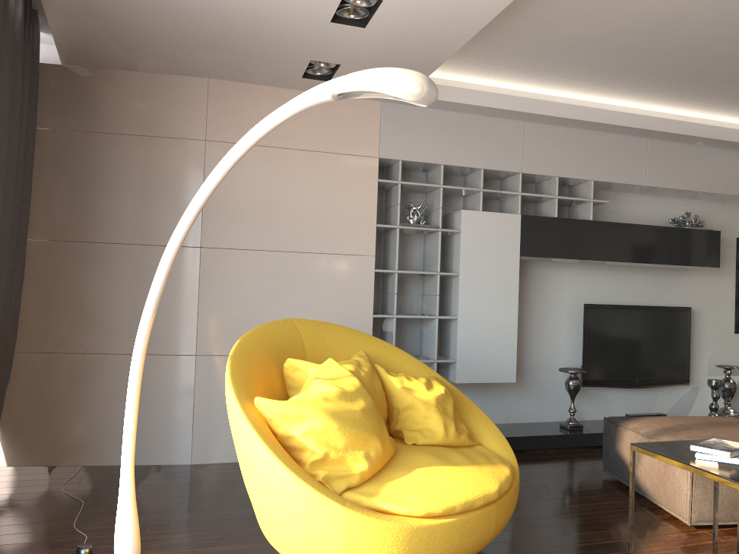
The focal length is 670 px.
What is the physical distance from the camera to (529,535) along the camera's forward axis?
10.4 ft

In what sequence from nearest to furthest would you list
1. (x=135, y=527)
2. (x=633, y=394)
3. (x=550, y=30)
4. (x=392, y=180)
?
(x=135, y=527), (x=550, y=30), (x=392, y=180), (x=633, y=394)

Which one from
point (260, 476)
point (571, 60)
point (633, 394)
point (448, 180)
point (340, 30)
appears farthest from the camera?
point (633, 394)

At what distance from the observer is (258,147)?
14.9 feet

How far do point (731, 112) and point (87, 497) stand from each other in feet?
17.1

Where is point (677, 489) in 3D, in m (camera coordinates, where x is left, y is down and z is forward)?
(-1.58, 1.10, 3.30)

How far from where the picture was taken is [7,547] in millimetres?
3046

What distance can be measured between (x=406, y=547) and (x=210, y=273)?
103 inches

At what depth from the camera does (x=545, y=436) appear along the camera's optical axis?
493cm

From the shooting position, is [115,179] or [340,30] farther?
[115,179]

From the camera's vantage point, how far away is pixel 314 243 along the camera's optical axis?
15.2 feet

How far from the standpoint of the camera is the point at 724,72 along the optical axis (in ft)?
13.9

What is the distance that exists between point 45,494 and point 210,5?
2699mm

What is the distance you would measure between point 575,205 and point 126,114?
134 inches

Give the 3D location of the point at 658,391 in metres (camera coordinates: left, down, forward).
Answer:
(-2.58, 1.03, 5.75)

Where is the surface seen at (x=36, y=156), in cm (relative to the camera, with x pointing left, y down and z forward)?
(205, -75, 439)

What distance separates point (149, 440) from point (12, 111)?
208 cm

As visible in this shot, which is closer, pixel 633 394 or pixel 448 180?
pixel 448 180

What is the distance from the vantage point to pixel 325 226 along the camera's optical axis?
465cm

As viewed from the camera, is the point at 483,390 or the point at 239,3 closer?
the point at 239,3

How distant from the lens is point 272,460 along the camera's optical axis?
2334 mm

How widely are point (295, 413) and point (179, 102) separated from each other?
2.71 m

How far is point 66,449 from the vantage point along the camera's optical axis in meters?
4.37
